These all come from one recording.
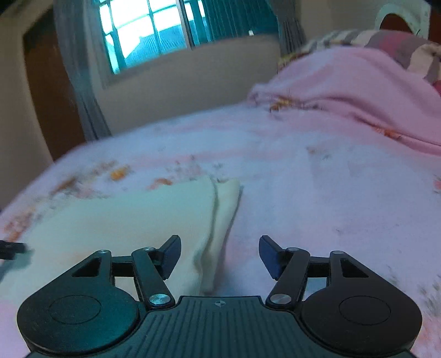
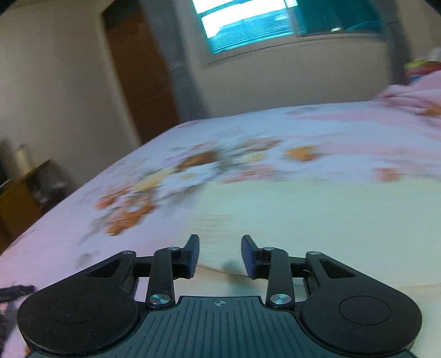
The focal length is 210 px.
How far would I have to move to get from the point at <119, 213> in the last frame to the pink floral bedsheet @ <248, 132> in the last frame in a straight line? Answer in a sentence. Taking depth into account, the point at <119, 213> in the last frame and the pink floral bedsheet @ <248, 132> in the last frame are 0.434 metres apart.
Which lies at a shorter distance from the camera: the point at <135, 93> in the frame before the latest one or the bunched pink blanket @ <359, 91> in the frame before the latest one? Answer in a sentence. Of the point at <135, 93> in the frame before the latest one and the bunched pink blanket @ <359, 91> in the frame before the latest one, the one in front from the camera's view is the bunched pink blanket @ <359, 91> in the frame before the latest one.
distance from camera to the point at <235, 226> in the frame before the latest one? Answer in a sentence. Measured from the camera, the point at <235, 226> in the frame before the latest one is 0.209 metres away.
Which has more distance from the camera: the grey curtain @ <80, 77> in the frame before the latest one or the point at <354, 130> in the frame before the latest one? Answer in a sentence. Of the point at <354, 130> in the frame before the latest one and the grey curtain @ <80, 77> in the frame before the latest one, the more remote from the camera is the grey curtain @ <80, 77> in the frame before the latest one.
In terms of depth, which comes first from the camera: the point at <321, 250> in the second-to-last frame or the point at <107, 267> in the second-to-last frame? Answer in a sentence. Looking at the point at <321, 250> in the second-to-last frame and the point at <107, 267> in the second-to-last frame, what sits nearer the lens is the point at <107, 267> in the second-to-last frame.
